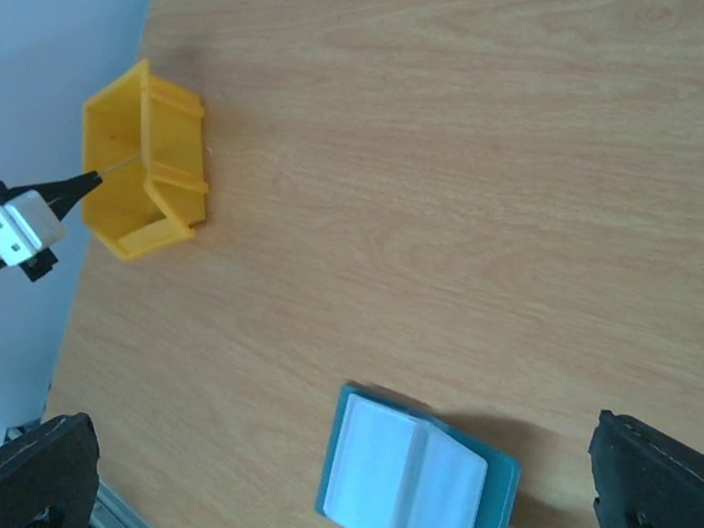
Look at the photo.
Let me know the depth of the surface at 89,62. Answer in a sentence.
The surface at 89,62 sits 70.9 centimetres from the camera.
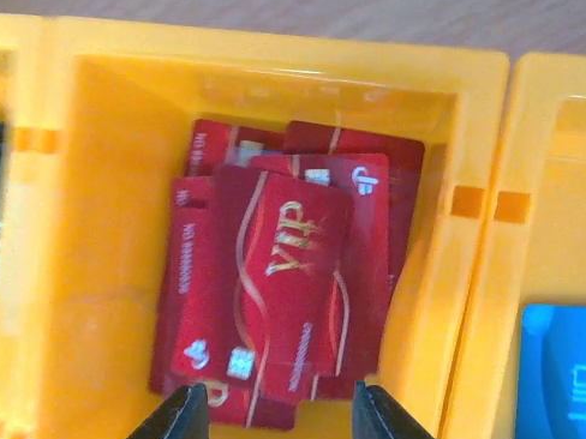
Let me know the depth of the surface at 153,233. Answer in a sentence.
The surface at 153,233 sits 18.5 centimetres from the camera.
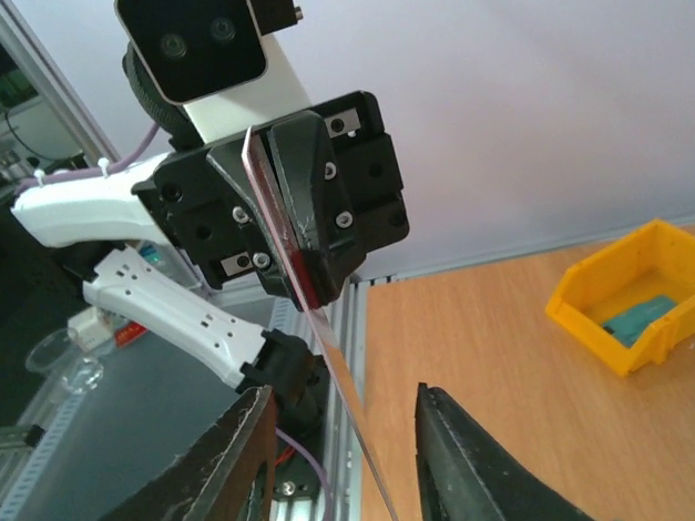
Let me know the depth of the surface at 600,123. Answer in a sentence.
The surface at 600,123 sits 60.7 centimetres from the camera.
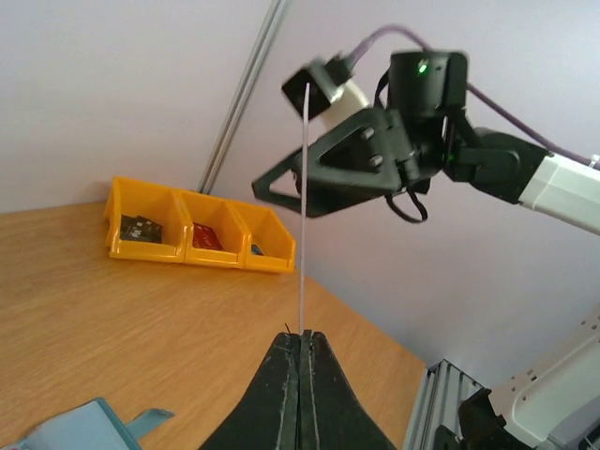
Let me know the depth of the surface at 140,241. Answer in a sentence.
The surface at 140,241 sits 65.9 centimetres from the camera.
